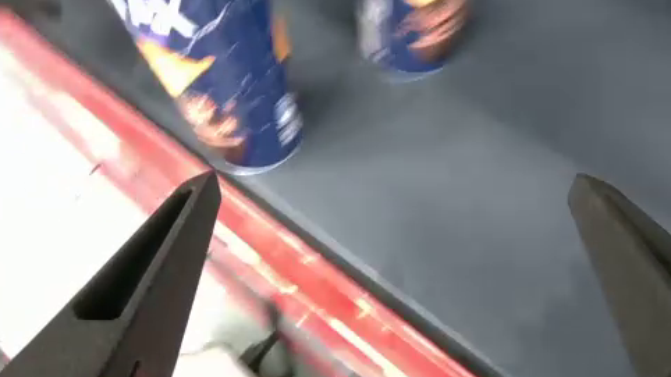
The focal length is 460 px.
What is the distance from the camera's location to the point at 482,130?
0.29 meters

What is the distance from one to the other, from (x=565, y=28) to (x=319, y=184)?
0.22m

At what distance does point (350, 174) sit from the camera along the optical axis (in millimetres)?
279

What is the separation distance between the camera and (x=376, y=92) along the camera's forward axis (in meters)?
0.31

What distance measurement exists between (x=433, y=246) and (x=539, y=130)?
0.11m

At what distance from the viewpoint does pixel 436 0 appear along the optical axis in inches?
10.20

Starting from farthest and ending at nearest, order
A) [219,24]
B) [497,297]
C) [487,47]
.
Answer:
[487,47]
[497,297]
[219,24]

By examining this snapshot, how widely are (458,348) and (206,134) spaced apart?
0.17m

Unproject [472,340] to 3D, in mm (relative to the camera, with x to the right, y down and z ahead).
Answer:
(69, 77, 226)

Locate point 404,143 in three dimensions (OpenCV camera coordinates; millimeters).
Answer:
(43, -28, 287)

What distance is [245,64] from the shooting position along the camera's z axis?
197 mm

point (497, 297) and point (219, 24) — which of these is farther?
point (497, 297)

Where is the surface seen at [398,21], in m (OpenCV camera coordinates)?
(0.038, -0.099, 0.273)

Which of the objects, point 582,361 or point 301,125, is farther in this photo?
point 301,125

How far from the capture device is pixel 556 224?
254 millimetres

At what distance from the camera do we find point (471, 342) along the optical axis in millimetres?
225

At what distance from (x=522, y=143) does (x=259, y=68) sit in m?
0.17

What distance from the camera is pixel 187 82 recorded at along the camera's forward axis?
0.20 metres

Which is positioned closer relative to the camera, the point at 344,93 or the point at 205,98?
the point at 205,98

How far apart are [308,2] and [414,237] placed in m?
0.21

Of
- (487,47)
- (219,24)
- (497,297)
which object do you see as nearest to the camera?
(219,24)

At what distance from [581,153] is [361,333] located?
17.3 centimetres

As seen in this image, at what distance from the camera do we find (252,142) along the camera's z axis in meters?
0.25
